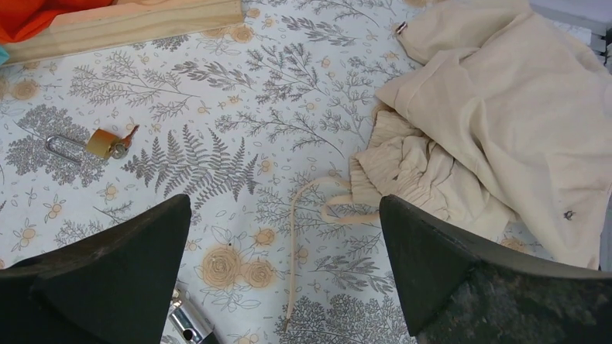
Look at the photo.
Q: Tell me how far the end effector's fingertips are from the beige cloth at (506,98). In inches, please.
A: 11.7 in
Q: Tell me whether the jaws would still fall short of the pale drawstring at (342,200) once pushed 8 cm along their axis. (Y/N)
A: Y
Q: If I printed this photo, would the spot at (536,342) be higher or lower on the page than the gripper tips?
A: lower
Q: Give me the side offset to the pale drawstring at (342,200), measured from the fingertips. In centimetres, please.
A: right: 6.3 cm
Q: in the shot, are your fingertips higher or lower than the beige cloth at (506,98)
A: lower
